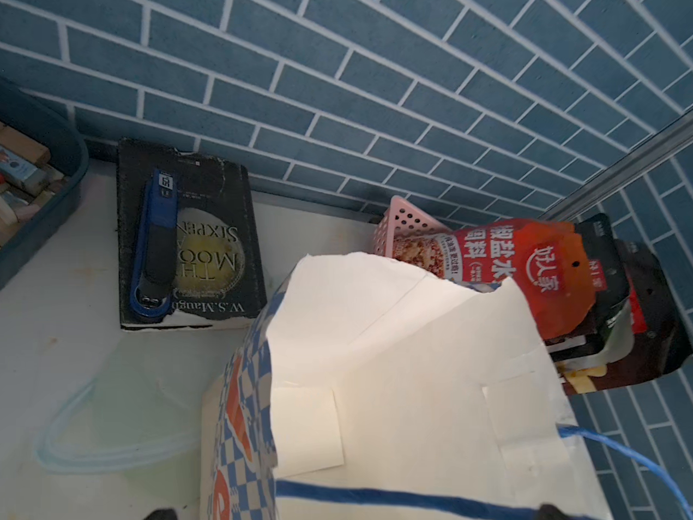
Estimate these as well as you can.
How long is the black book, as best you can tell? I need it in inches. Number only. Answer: 8.2
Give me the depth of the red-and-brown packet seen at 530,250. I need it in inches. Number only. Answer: 18.8
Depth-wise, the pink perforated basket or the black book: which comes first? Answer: black book
